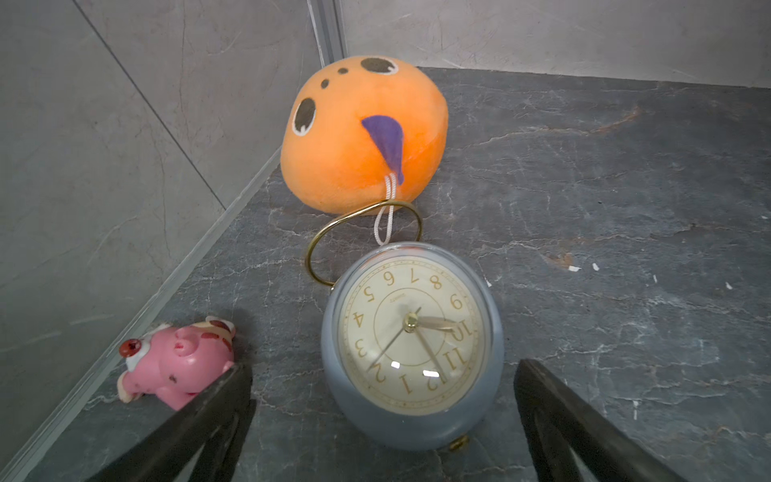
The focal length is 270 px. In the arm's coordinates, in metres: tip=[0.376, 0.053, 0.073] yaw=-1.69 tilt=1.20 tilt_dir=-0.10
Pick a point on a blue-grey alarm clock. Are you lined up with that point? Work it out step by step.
Blue-grey alarm clock: pixel (411, 355)
Going straight down, the gripper lands at: (387, 395)
Offset right in the image ≈ 0.010 m
Offset up in the image ≈ 0.014 m
Image right, in the arm's axes = (cos(yaw), sin(yaw)) = (cos(-1.69), sin(-1.69)) = (-0.119, -0.993)
Image up, in the arm's axes = (-sin(yaw), cos(yaw)) = (0.993, -0.119)
Move = offset right · image right + offset up · image up = 0.010 · (-0.119, -0.993) + 0.014 · (0.993, -0.119) = (0.013, -0.012) m
Goal = tip + move = (0.376, 0.053) + (0.013, -0.012) = (0.389, 0.041) m
Distance to move = √(0.013² + (-0.012)²) = 0.018 m
Lined up (within 0.02 m)? 0.018 < 0.02, so yes
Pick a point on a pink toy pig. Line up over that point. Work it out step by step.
Pink toy pig: pixel (180, 367)
Going straight down, the gripper lands at: (387, 395)
Offset right in the image ≈ -0.106 m
Offset up in the image ≈ 0.018 m
Image right, in the arm's axes = (cos(yaw), sin(yaw)) = (cos(-1.69), sin(-1.69)) = (-0.119, -0.993)
Image up, in the arm's axes = (-sin(yaw), cos(yaw)) = (0.993, -0.119)
Move = offset right · image right + offset up · image up = -0.106 · (-0.119, -0.993) + 0.018 · (0.993, -0.119) = (0.030, 0.103) m
Goal = tip + move = (0.376, 0.053) + (0.030, 0.103) = (0.406, 0.156) m
Distance to move = √(0.030² + 0.103²) = 0.107 m
Lined up before the move (within 0.02 m)? 0.107 ≥ 0.02, so no
